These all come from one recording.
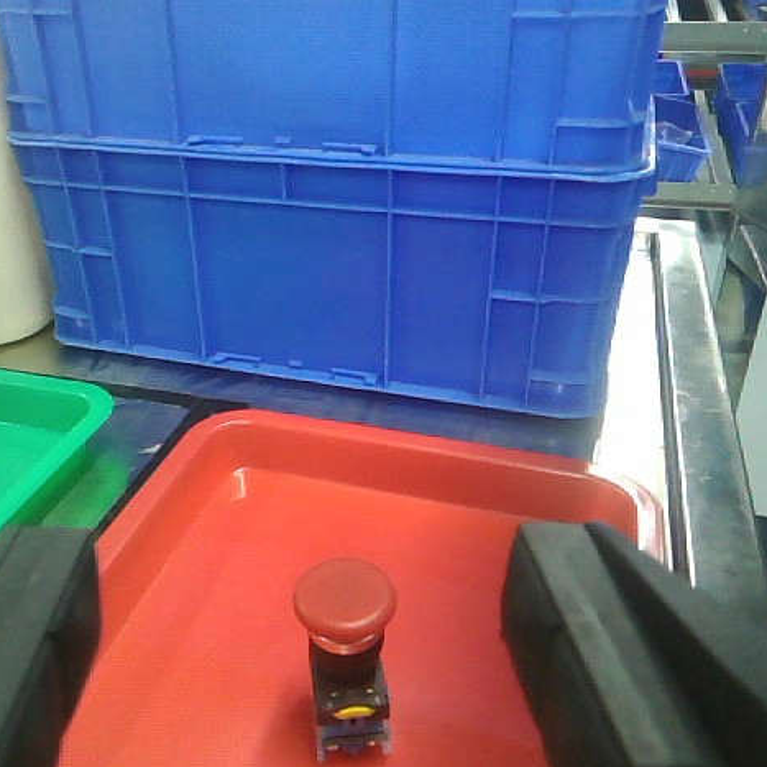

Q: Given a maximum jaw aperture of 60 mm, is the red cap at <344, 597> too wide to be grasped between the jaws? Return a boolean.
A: False
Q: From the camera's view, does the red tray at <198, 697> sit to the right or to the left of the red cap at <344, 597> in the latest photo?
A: Left
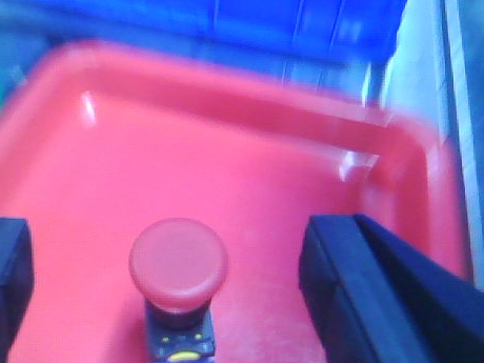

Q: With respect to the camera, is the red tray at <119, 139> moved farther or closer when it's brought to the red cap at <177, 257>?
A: Closer
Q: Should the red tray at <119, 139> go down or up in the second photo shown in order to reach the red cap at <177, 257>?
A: Down
